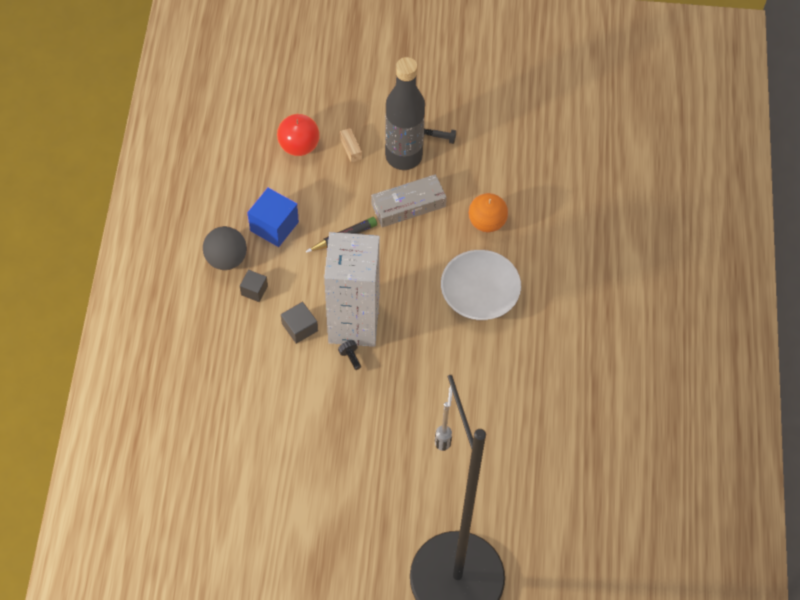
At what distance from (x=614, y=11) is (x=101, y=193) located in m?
1.27

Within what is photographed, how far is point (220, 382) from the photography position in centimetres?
215.7

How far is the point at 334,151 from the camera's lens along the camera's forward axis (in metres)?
2.35

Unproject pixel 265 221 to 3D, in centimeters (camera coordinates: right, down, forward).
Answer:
(-20.3, -11.8, 222.5)

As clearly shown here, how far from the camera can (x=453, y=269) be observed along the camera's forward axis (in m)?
2.23

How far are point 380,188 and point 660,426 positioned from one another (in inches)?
22.59

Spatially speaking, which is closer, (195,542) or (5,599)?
(195,542)

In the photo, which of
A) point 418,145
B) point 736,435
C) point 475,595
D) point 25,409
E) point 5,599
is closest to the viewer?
point 475,595

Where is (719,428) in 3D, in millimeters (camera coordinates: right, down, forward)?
(462, 186, 2134)

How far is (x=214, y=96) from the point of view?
2400 millimetres

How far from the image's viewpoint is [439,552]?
202.5cm

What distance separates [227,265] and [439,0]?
2.077ft

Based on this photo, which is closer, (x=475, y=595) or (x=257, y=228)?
(x=475, y=595)

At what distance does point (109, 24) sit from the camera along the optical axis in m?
3.44

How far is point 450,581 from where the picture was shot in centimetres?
200.6

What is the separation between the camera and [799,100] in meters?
2.19

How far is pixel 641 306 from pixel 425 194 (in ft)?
1.22
